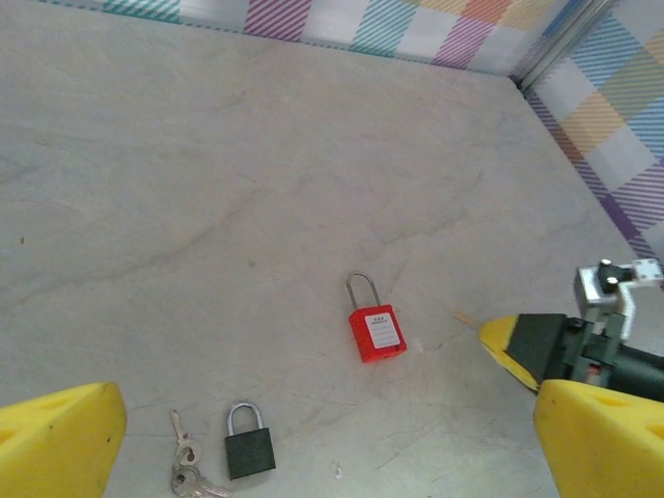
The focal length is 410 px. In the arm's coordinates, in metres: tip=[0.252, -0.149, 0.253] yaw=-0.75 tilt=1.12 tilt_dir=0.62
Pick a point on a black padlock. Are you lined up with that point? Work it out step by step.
Black padlock: pixel (250, 453)
Where the gripper would land if it went straight down: (195, 495)
Error right in the image ~ 0.032 m
Error up in the image ~ 0.026 m
Image right, in the arm's axes = (cos(yaw), sin(yaw)) = (cos(-0.75), sin(-0.75)) = (0.732, -0.682)
Image up, in the arm's axes = (-sin(yaw), cos(yaw)) = (0.682, 0.732)
Move = error right * image right + error up * image up = 0.032 * (0.732, -0.682) + 0.026 * (0.682, 0.732) = (0.041, -0.003) m
Goal = tip + move = (0.252, -0.149) + (0.041, -0.003) = (0.293, -0.152) m
Distance to move = sqrt(0.041**2 + (-0.003)**2) = 0.041 m
Lined up (within 0.02 m)? 0.041 >= 0.02, so no
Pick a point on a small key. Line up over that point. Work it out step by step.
Small key: pixel (192, 455)
Where the gripper would land if it went straight down: (195, 495)
Error right in the image ~ -0.006 m
Error up in the image ~ 0.023 m
Image right, in the arm's axes = (cos(yaw), sin(yaw)) = (cos(-0.75), sin(-0.75)) = (0.732, -0.682)
Image up, in the arm's axes = (-sin(yaw), cos(yaw)) = (0.682, 0.732)
Move = error right * image right + error up * image up = -0.006 * (0.732, -0.682) + 0.023 * (0.682, 0.732) = (0.011, 0.021) m
Goal = tip + move = (0.252, -0.149) + (0.011, 0.021) = (0.263, -0.128) m
Distance to move = sqrt(0.011**2 + 0.021**2) = 0.024 m
Already lined up (within 0.02 m)? 0.024 >= 0.02, so no
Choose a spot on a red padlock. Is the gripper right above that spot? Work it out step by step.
Red padlock: pixel (375, 326)
Where the gripper would land if it went straight down: (195, 495)
Error right in the image ~ 0.131 m
Error up in the image ~ 0.133 m
Image right, in the arm's axes = (cos(yaw), sin(yaw)) = (cos(-0.75), sin(-0.75)) = (0.732, -0.682)
Image up, in the arm's axes = (-sin(yaw), cos(yaw)) = (0.682, 0.732)
Move = error right * image right + error up * image up = 0.131 * (0.732, -0.682) + 0.133 * (0.682, 0.732) = (0.187, 0.008) m
Goal = tip + move = (0.252, -0.149) + (0.187, 0.008) = (0.439, -0.141) m
Distance to move = sqrt(0.187**2 + 0.008**2) = 0.187 m
Lined up (within 0.02 m)? 0.187 >= 0.02, so no
